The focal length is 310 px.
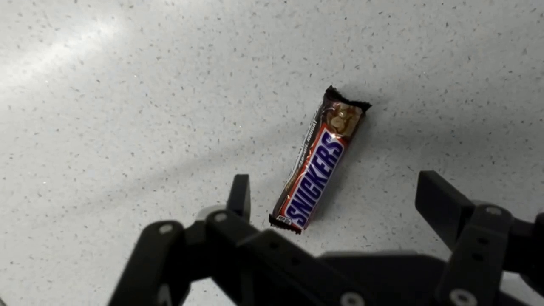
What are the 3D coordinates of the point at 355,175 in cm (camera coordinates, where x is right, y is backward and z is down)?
(6.5, -24.9, 2.1)

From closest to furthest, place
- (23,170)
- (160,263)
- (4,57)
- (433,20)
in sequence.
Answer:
(160,263) < (433,20) < (4,57) < (23,170)

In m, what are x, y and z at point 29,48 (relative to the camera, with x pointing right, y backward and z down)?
(-0.182, -0.230, -0.075)

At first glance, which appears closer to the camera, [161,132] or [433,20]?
[433,20]

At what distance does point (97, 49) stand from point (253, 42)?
0.376 feet

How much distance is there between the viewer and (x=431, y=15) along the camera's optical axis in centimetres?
21.1

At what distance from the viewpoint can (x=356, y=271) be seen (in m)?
0.088

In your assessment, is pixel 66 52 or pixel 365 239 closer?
pixel 66 52

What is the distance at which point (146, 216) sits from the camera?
27.0 cm

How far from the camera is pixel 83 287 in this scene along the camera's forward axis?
296 mm

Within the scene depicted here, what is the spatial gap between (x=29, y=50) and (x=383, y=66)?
0.261 m

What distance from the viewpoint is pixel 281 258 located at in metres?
0.084

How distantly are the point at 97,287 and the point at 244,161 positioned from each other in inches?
7.68

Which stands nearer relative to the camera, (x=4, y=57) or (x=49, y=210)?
(x=4, y=57)

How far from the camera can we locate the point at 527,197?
248 mm

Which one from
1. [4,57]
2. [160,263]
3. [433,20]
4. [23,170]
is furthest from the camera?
[23,170]

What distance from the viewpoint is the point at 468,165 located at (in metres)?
0.242

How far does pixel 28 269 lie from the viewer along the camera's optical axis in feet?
0.961

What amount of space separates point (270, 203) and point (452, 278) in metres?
0.191

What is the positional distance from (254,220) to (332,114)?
11.5cm

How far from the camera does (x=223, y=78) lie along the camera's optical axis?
230mm

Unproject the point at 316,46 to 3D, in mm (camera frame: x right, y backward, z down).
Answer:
(30, -221, -73)

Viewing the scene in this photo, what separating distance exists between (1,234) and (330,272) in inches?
13.23
